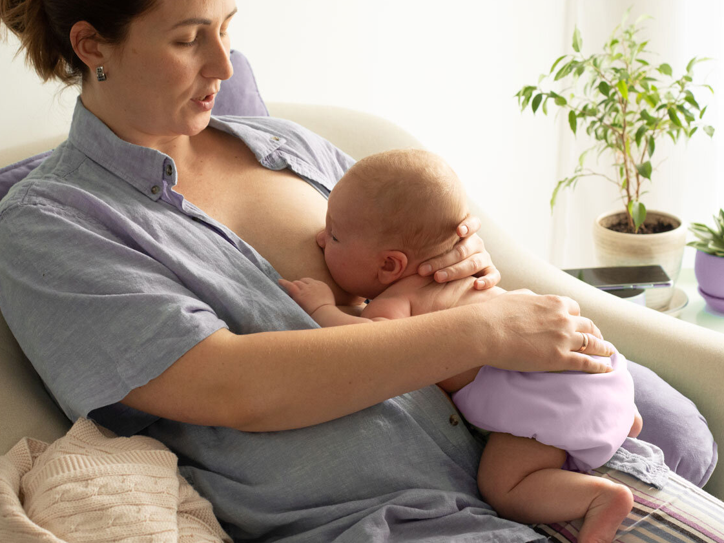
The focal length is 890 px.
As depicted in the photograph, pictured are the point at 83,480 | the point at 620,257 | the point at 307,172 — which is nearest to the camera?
the point at 83,480

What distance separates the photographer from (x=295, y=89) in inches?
88.2

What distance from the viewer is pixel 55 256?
3.98ft

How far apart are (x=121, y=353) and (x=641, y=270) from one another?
1236mm

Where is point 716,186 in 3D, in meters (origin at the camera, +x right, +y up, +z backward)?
(1.09, 0.26, -2.68)

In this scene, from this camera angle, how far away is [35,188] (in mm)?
1288

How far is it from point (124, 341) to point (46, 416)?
23cm

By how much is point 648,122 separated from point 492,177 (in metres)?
0.86

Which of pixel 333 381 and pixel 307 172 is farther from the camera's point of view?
pixel 307 172

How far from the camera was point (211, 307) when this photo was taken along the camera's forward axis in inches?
51.0

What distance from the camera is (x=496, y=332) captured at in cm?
122

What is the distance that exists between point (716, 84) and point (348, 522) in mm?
1978

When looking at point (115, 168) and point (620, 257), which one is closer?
point (115, 168)

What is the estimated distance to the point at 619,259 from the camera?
2.13 metres

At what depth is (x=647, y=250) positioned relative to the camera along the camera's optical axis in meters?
2.05

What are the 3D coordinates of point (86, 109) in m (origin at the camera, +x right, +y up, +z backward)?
(-0.42, 0.25, -1.39)

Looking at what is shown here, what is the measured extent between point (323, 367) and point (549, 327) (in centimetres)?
32

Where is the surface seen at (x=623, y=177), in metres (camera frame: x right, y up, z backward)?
(0.71, 0.25, -2.38)

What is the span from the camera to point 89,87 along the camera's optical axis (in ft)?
4.62

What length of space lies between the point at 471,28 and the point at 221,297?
1623mm

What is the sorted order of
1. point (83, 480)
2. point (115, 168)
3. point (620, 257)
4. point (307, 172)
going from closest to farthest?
point (83, 480) → point (115, 168) → point (307, 172) → point (620, 257)

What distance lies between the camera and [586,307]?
1.68 metres

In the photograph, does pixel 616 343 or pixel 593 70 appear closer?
pixel 616 343
